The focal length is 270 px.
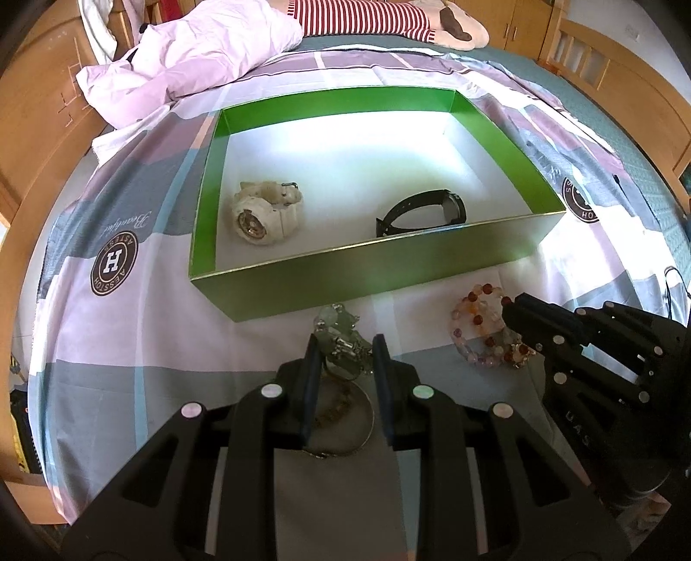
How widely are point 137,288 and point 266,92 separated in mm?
390

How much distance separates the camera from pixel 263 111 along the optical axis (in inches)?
9.10

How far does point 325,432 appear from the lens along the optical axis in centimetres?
15.3

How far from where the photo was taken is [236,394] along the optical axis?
16.2cm

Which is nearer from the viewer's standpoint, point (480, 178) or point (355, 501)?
point (355, 501)

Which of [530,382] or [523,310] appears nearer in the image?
[523,310]

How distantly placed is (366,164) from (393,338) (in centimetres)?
18.6

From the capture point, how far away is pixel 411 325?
0.618ft

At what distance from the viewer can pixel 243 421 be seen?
62 millimetres

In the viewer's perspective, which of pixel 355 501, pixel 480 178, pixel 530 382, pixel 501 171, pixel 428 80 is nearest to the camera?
pixel 355 501

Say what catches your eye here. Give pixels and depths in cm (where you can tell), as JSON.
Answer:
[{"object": "bedspread", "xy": [130, 337], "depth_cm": 17.3}, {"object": "pale green charm bracelet", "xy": [341, 332]}, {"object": "pink-red bead bracelet", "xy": [484, 328]}]

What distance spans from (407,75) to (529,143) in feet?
0.94

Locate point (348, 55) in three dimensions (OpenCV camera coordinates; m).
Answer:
(0.007, -0.534, 0.485)

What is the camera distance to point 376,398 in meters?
0.16

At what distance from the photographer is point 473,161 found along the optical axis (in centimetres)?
26.7

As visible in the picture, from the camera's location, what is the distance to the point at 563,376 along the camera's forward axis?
0.272ft

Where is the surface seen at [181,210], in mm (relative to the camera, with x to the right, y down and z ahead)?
(-174, -68, 239)

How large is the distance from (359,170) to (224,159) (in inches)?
5.41
